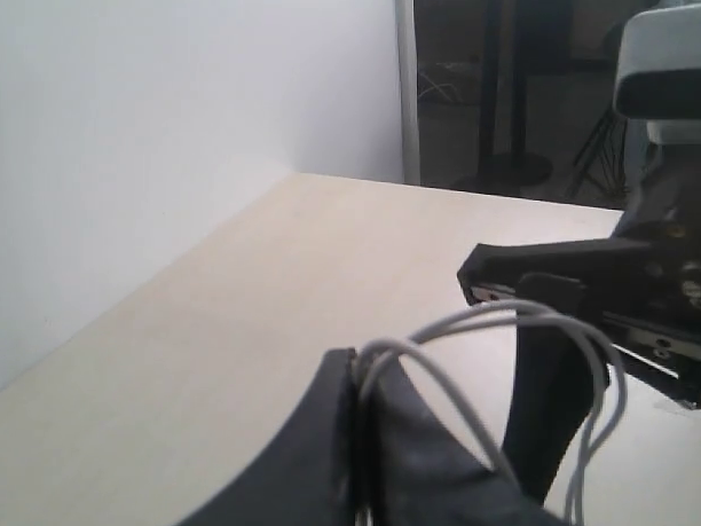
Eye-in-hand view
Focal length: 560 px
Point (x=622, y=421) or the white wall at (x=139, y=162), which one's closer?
point (x=622, y=421)

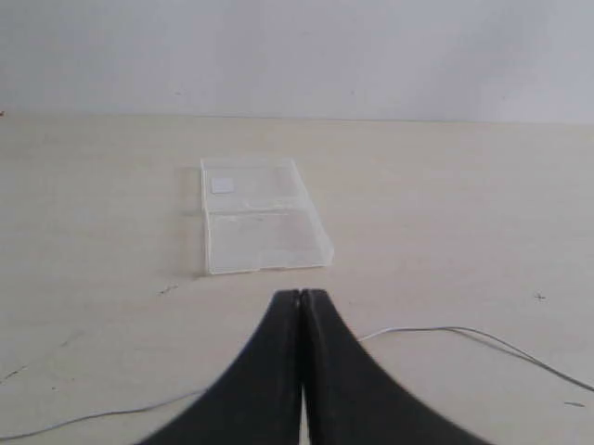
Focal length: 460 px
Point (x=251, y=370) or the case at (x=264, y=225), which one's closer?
point (x=251, y=370)

